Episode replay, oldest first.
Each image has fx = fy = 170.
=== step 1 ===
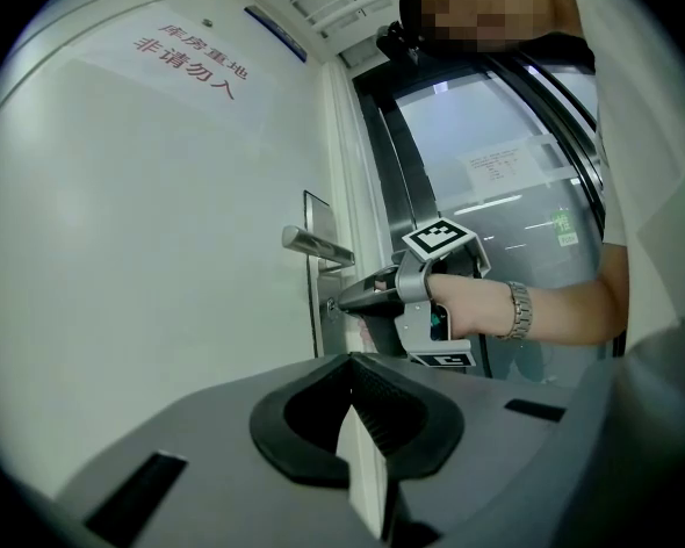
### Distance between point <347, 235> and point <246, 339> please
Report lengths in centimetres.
25.0 centimeters

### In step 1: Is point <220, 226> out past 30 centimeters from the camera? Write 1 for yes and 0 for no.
0

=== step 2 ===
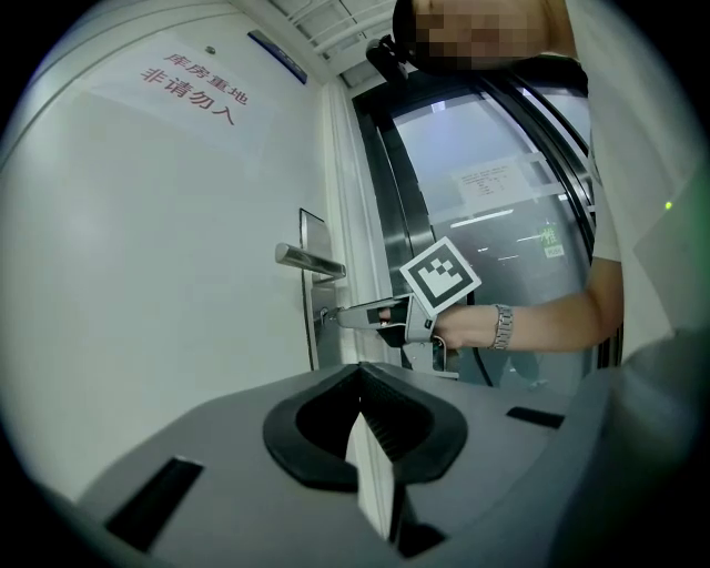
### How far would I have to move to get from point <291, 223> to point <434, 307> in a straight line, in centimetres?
25.5 centimeters

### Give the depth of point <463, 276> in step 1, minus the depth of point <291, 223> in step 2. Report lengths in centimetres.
-11.2 centimeters

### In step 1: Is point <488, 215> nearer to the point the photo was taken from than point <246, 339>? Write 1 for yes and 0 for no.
0

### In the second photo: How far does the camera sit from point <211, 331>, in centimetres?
13.9 centimeters

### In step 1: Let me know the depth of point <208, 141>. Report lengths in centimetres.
14.7 centimeters

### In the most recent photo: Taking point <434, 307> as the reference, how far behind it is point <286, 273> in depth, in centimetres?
8.0 centimeters

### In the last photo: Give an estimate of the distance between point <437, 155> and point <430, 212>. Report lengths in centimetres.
32.9 centimeters

